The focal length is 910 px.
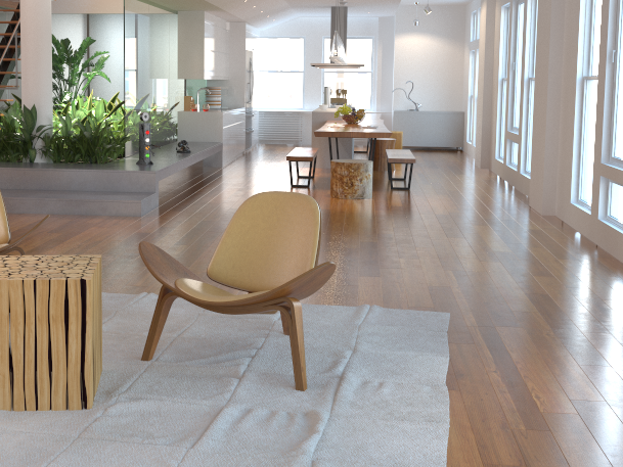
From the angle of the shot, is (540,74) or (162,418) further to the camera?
(540,74)

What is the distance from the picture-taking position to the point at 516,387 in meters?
3.94

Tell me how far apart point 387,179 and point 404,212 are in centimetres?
300

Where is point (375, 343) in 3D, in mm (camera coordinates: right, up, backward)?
(311, -537, -4504)

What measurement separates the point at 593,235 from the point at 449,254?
143 centimetres

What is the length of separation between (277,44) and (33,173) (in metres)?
9.84

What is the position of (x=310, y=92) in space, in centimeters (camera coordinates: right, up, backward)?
(-2, 282, -1801)

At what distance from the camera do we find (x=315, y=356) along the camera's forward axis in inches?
168

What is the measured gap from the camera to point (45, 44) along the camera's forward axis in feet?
31.0

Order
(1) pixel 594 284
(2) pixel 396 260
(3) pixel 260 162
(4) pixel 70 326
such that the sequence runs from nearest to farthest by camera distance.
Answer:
1. (4) pixel 70 326
2. (1) pixel 594 284
3. (2) pixel 396 260
4. (3) pixel 260 162

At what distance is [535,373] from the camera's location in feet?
13.6

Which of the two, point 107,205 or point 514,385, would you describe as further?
point 107,205

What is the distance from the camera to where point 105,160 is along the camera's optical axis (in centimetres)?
1014

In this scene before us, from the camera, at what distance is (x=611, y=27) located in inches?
281

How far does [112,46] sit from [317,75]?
17.5ft

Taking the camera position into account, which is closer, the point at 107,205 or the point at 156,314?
the point at 156,314

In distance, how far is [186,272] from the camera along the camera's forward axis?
13.9 ft

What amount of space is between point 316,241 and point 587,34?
4914mm

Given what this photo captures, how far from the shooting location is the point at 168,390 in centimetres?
374

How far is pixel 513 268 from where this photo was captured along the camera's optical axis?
643 centimetres

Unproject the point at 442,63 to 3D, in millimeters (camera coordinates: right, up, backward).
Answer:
(2476, 3222, -17247)

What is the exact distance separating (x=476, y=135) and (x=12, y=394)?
1157cm

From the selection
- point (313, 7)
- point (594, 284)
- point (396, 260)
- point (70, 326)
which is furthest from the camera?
point (313, 7)
